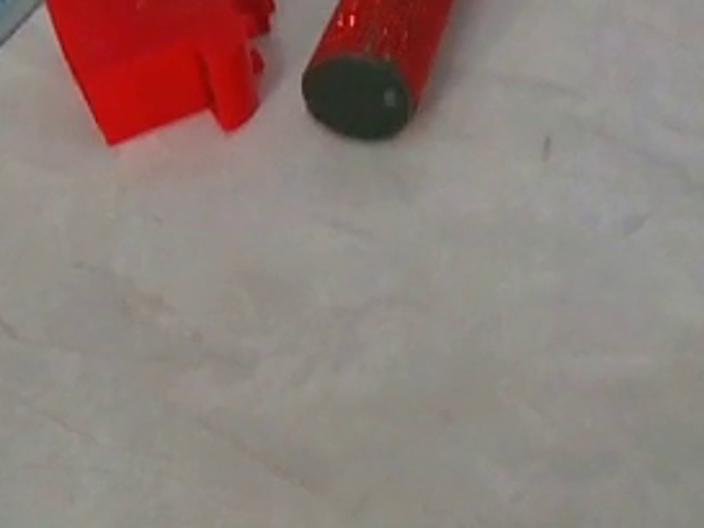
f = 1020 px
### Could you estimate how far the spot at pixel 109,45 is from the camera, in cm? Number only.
34.1

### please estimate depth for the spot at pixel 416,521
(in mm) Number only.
250

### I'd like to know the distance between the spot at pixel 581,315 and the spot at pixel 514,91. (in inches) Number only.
3.9

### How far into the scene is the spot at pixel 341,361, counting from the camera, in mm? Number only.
283

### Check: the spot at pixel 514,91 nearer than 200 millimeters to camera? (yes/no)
no

